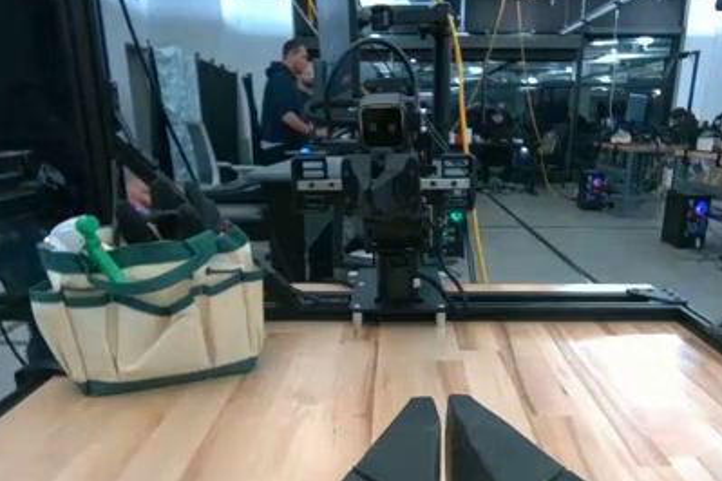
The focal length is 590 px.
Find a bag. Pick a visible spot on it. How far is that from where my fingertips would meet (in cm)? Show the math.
Where the fingertips would meet: at (442, 420), depth ≈ 10.9 cm
Bag: at (156, 331), depth ≈ 53.5 cm
Forward = object depth - fingertip depth = 53.5 - 10.9 = 42.6 cm
Right of the fingertips ≈ -21.9 cm
Down from the fingertips ≈ -0.8 cm
Straight-line distance = √(forward² + right² + down²) = √(42.6² + (-21.9)² + (-0.8)²) = 47.9 cm
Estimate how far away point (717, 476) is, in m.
0.42
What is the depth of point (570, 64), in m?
5.86
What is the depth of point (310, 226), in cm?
128.6
